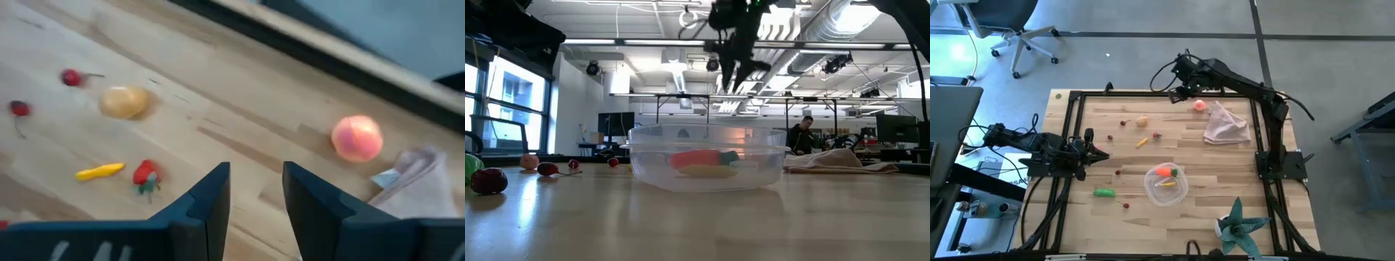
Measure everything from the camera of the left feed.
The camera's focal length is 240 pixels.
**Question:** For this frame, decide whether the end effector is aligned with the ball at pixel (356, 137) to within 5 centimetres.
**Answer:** No.

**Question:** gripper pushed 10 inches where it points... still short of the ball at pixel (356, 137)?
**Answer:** No.

